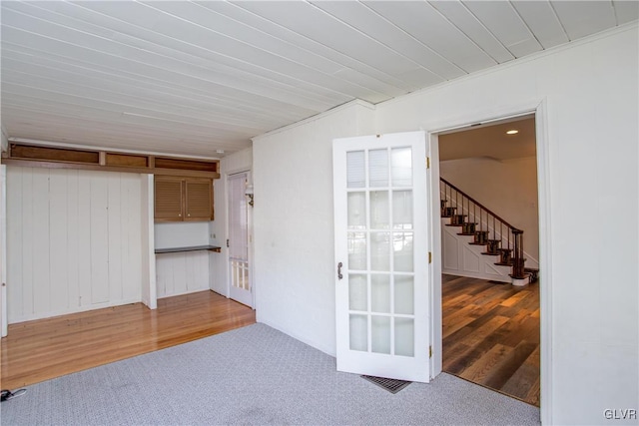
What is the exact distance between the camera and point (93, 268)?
197 inches

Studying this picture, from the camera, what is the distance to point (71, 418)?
231 centimetres

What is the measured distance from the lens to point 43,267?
4.59m

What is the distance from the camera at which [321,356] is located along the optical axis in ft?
10.6

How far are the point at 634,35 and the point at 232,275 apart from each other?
17.8 ft

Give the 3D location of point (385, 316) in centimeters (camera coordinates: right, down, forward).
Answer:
(59, 92, 283)

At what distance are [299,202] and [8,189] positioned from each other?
406 cm

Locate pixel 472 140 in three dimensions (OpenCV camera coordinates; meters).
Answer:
(2.43, -1.16, 5.05)

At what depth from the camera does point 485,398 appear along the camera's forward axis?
8.08 feet

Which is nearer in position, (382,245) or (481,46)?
(481,46)

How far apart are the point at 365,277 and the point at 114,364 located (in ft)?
8.58

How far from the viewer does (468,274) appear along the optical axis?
713 centimetres

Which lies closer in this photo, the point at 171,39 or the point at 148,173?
the point at 171,39

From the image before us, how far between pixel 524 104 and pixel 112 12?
2.53 metres

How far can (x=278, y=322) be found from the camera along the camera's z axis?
400 cm

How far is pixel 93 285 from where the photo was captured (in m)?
5.00

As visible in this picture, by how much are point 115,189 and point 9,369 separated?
9.38ft

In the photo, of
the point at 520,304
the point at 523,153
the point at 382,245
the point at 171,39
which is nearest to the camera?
the point at 171,39

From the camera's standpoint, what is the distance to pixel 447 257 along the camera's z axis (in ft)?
24.6

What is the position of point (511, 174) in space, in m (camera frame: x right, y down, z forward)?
(4.44, -0.90, 7.36)

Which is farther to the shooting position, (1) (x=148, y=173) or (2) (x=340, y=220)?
(1) (x=148, y=173)

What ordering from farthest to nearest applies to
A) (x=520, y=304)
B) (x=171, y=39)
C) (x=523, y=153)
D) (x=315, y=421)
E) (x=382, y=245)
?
(x=523, y=153) → (x=520, y=304) → (x=382, y=245) → (x=315, y=421) → (x=171, y=39)

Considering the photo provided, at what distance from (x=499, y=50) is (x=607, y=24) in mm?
535
